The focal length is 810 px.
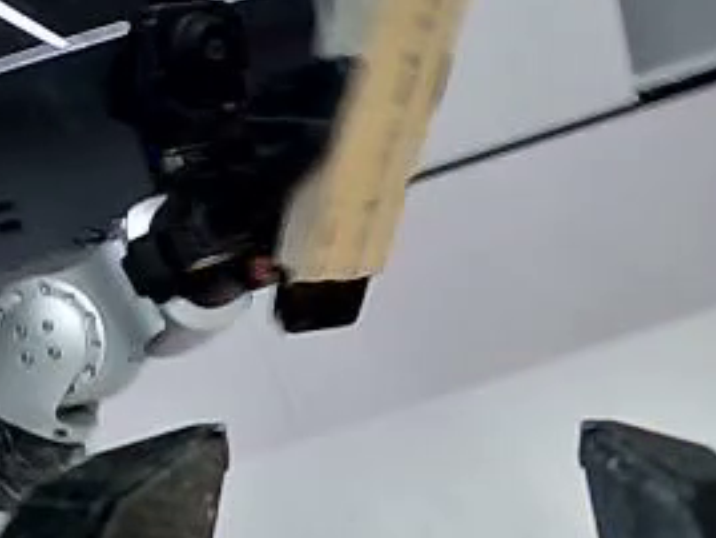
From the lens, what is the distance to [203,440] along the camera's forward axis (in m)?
0.10

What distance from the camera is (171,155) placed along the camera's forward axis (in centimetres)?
27.3

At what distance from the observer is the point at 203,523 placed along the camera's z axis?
92mm

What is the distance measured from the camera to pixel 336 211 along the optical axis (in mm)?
259
